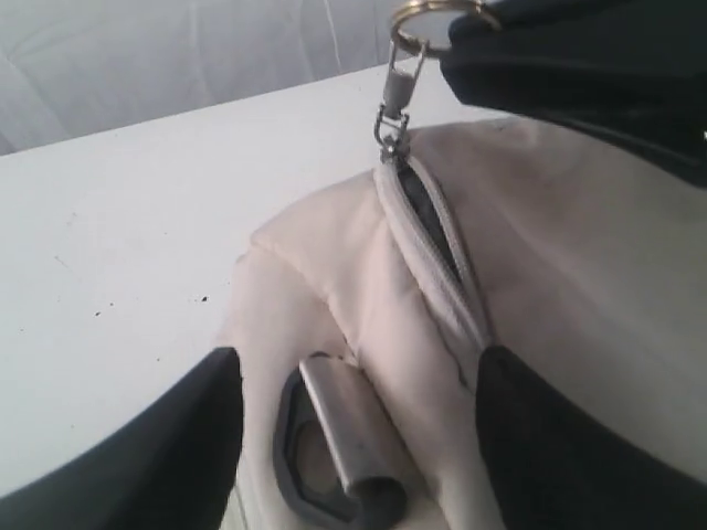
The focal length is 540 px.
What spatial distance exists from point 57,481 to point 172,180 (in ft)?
1.52

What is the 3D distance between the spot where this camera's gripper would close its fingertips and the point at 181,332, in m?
0.32

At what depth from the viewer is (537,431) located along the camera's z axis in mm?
86

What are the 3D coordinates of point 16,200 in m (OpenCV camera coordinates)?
(-0.313, -0.037, 0.513)

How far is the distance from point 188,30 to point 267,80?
101 millimetres

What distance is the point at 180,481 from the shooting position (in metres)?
0.08

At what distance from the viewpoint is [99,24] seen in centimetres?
54.1

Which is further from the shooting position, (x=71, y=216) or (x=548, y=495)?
(x=71, y=216)

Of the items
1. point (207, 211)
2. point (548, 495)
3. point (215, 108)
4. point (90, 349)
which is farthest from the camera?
point (215, 108)

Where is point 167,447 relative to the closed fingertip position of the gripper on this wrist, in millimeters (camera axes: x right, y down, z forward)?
(-28, -2, -41)

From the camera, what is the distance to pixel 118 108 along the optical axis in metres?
0.61

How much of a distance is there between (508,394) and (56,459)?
0.36m

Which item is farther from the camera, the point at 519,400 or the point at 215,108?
the point at 215,108

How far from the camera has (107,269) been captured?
1.477 ft

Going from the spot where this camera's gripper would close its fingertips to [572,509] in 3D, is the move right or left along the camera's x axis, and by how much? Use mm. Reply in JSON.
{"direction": "right", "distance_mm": 27}

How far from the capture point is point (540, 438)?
0.08 meters

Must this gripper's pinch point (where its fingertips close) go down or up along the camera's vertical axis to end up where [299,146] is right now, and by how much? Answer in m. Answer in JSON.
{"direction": "up", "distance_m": 0.122}

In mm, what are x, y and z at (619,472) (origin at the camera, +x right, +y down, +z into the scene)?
(35, 30, 72)

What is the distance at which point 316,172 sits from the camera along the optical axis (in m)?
0.49

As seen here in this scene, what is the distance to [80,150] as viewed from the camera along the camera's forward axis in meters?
0.55

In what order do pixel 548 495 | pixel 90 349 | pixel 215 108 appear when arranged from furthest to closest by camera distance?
1. pixel 215 108
2. pixel 90 349
3. pixel 548 495

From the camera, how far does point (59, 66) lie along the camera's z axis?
1.850ft

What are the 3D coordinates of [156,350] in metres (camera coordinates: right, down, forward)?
(-0.143, 0.080, 0.399)

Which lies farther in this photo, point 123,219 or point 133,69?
point 133,69

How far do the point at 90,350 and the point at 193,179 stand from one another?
0.18 metres

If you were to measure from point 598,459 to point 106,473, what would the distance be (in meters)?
0.07

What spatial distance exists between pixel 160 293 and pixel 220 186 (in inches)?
4.59
